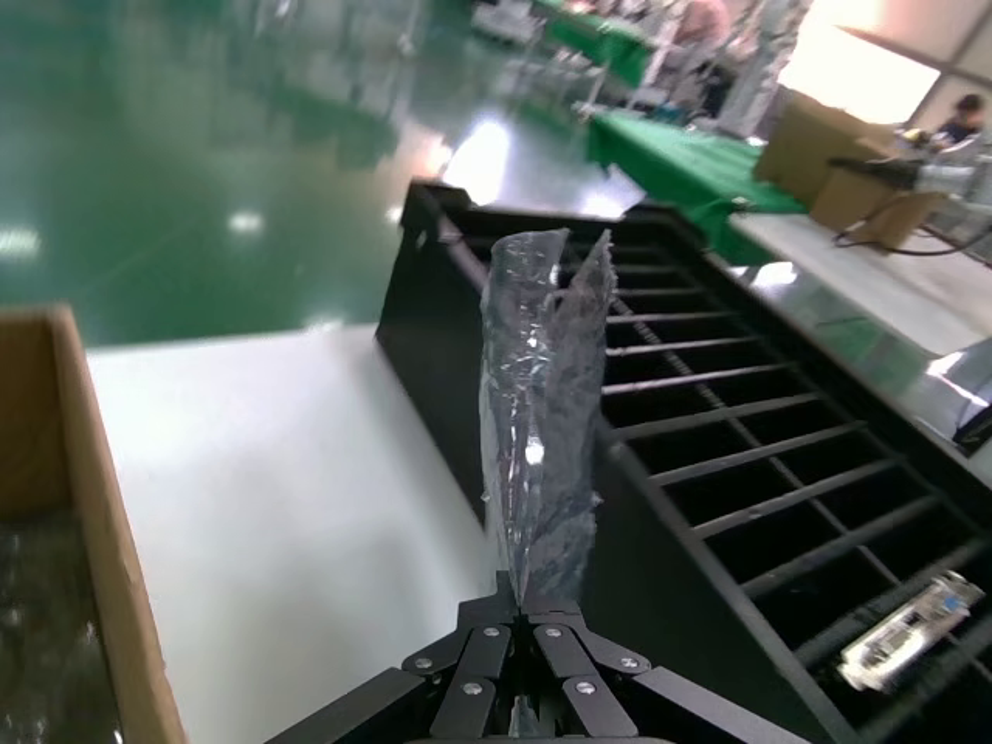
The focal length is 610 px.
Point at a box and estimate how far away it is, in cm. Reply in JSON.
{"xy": [848, 197], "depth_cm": 163.6}
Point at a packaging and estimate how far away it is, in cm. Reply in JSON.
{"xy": [814, 132], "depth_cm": 167.9}
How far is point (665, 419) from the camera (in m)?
0.455
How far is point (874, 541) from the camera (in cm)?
39.8
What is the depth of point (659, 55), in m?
5.382
